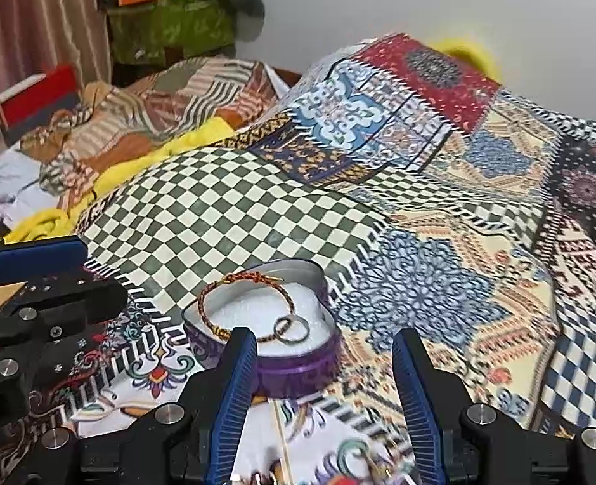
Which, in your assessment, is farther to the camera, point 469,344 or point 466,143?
point 466,143

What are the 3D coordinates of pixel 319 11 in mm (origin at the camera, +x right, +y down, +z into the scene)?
(76, -941, 1405)

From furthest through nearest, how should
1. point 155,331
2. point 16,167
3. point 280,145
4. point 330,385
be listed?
point 16,167 > point 280,145 > point 155,331 > point 330,385

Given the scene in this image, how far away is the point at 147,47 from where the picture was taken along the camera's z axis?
140.0cm

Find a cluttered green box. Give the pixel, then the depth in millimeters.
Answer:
(167,26), 1316 millimeters

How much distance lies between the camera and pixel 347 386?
21.7 centimetres

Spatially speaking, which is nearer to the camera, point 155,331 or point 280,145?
point 155,331

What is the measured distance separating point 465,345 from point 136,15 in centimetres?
165.3

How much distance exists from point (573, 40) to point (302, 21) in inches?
42.47

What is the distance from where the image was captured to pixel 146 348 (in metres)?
0.26

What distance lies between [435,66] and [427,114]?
156 millimetres

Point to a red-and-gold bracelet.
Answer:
(205, 309)

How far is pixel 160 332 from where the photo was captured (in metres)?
0.27

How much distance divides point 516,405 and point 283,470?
152 millimetres

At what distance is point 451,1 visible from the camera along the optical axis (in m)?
1.10

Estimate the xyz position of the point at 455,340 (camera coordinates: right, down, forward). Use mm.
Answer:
(104, 65, 239)

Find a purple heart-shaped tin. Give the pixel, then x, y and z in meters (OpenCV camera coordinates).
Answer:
(297, 369), at (-0.001, 0.068, 0.203)

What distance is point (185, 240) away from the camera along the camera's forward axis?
322mm

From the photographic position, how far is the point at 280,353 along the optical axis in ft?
0.68

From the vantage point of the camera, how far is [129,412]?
20.6 cm
